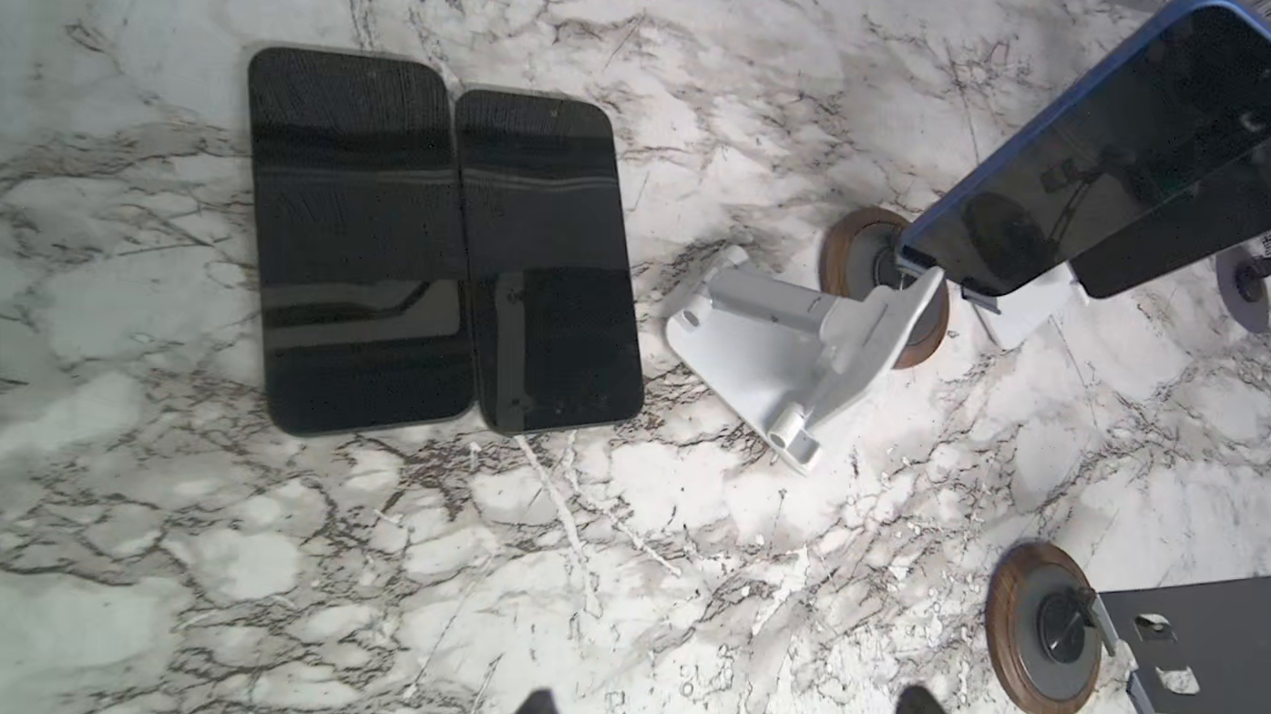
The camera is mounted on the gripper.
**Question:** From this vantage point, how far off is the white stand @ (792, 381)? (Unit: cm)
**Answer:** I'd estimate 31.7 cm.

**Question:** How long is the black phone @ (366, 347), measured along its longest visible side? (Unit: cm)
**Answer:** Roughly 14.6 cm at its longest.

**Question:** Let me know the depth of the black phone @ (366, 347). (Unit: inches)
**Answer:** Around 9.3 in.

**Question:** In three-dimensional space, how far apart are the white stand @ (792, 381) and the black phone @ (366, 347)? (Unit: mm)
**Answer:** approx 192 mm

